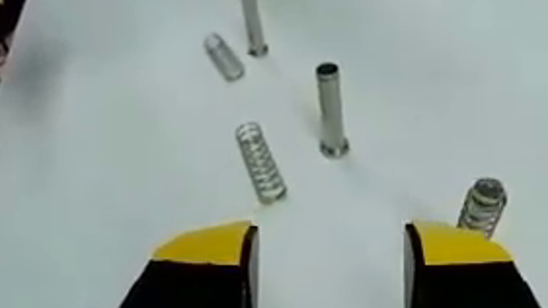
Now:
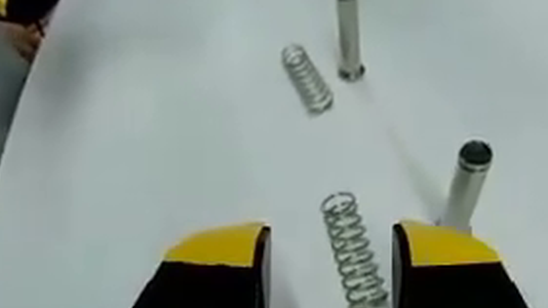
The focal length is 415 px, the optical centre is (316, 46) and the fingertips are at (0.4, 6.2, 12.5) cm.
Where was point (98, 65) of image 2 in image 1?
[60, 75]
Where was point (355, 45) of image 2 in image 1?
[259, 29]
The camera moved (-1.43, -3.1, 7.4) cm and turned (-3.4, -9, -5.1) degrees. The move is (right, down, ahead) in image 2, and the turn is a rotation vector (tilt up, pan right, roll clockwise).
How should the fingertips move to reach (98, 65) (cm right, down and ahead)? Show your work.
In image 1: (60, 75)
Lens distortion: too large to triangulate
Depth ≈ 29.2 cm
Right of the camera ≈ -17.0 cm
Down from the camera ≈ 1.5 cm
From the fingertips = (right, down, depth) - fingertips = (-17.0, 1.5, 29.2) - (0.4, 6.2, 12.5) = (-17.4, -4.7, 16.7) cm
Would closing now pinch that exact spot? no
